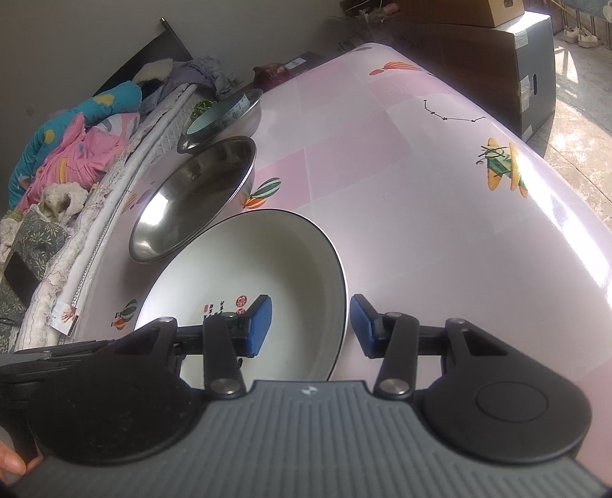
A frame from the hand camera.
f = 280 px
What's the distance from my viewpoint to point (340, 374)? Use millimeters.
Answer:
Roughly 152 millimetres
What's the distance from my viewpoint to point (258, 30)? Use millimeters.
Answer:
Roughly 1459 millimetres
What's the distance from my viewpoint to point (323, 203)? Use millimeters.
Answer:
Roughly 246 millimetres
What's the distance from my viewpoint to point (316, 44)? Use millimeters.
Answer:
Roughly 1565 millimetres
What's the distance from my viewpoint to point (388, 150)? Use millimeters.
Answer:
Roughly 248 millimetres
